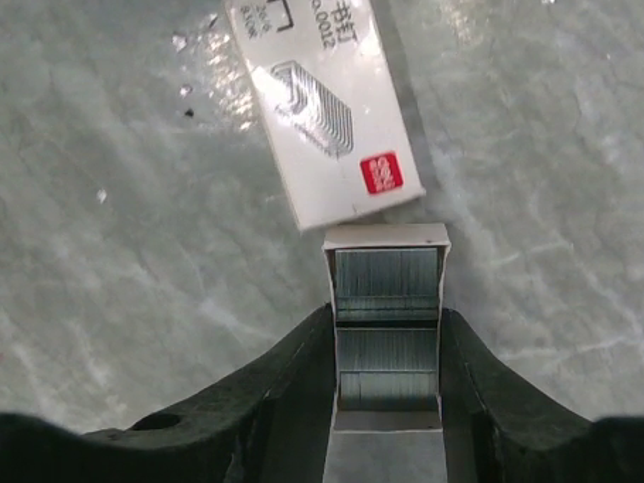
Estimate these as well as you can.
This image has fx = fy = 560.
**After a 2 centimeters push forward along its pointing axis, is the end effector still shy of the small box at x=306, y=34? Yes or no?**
yes

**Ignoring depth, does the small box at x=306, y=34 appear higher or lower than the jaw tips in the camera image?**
higher

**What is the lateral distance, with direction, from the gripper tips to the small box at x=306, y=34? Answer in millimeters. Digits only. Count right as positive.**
-17

